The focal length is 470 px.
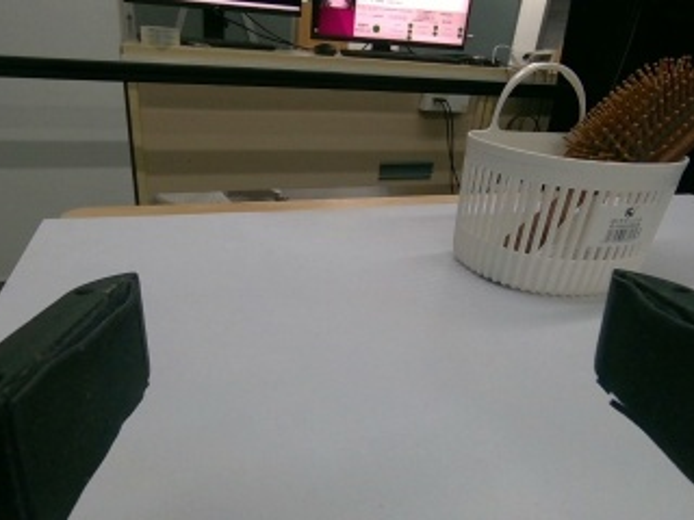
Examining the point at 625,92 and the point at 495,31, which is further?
the point at 495,31

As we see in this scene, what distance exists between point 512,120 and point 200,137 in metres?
1.039

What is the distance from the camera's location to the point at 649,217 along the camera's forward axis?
33.6cm

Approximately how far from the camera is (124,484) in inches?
6.92

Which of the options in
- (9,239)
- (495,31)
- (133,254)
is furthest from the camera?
(495,31)

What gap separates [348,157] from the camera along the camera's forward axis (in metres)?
1.599

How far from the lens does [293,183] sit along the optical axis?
157.4 centimetres

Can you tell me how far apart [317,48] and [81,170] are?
2.756ft

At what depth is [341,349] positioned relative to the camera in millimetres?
269

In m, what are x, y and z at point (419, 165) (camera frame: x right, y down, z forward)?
(0.259, -0.340, 1.713)

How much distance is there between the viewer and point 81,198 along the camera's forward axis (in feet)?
4.276

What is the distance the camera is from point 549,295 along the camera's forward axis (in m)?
0.355

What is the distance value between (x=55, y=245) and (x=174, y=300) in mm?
136

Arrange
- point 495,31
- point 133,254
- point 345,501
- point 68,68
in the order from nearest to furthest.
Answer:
point 345,501 → point 133,254 → point 68,68 → point 495,31

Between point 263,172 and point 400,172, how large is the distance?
1.628 feet

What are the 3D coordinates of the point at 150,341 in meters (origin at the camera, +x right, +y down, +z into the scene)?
(-0.111, 0.046, 0.259)

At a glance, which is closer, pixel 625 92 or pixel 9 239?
pixel 625 92

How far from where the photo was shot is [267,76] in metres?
1.093

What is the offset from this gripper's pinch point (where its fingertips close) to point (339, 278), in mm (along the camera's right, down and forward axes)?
(-10, 6, 239)

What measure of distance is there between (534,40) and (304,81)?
2.364 metres

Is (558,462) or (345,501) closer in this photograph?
(345,501)

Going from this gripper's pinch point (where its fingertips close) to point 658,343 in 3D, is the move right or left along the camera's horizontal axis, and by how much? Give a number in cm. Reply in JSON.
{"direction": "right", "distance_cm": 4.8}

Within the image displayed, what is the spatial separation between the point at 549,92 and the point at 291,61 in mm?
823

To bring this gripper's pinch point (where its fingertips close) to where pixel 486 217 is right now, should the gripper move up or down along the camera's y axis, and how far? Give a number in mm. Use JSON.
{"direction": "up", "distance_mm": 39}

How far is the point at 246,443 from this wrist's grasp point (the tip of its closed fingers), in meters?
0.121

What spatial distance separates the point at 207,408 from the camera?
0.713 ft

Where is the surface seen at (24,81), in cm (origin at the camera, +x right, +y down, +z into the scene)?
(-81.8, -45.5, 114.3)
